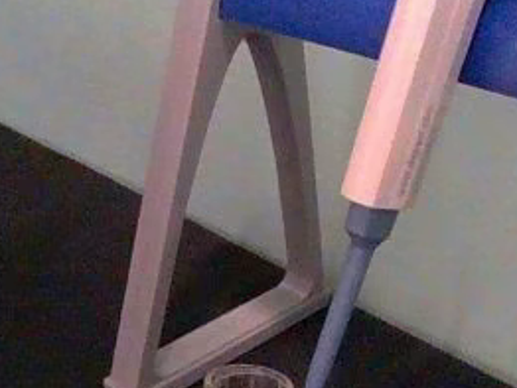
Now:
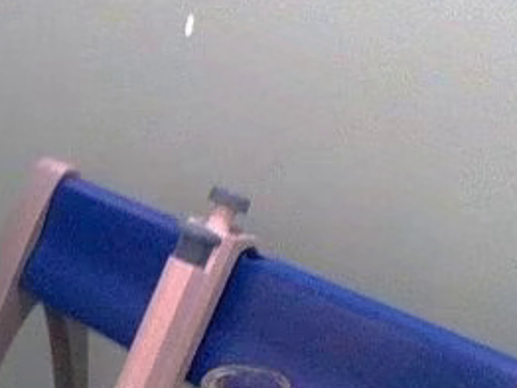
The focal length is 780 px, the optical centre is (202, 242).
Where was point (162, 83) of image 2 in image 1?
out of view
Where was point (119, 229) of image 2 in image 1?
out of view
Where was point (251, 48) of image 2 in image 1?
out of view
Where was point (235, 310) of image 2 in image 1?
out of view
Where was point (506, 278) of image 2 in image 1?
out of view
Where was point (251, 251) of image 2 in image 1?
out of view
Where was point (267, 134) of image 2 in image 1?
out of view
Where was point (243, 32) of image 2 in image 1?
out of view
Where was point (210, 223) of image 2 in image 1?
out of view
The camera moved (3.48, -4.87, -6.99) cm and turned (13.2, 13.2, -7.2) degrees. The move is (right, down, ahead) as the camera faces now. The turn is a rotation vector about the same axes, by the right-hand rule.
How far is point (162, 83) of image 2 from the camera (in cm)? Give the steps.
Same point in image 1: out of view, so can't triangulate
Depth by eye ~ 51.1 cm
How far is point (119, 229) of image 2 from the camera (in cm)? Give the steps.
Same point in image 1: out of view, so can't triangulate
Depth by eye ~ 39.7 cm
